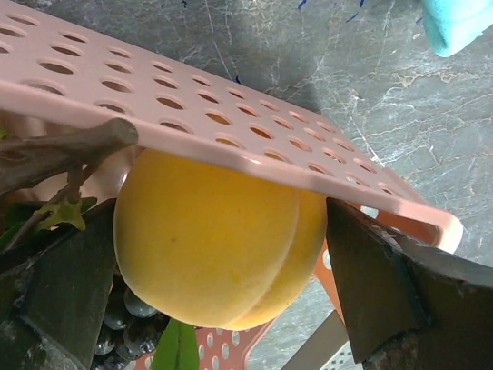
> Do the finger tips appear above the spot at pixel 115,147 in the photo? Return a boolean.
False.
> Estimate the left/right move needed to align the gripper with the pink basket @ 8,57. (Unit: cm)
For the pink basket @ 8,57: 4.4 cm left.
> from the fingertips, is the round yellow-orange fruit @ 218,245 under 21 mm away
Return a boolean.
False
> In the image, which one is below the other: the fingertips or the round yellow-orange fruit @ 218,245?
The round yellow-orange fruit @ 218,245 appears below the fingertips in the image.
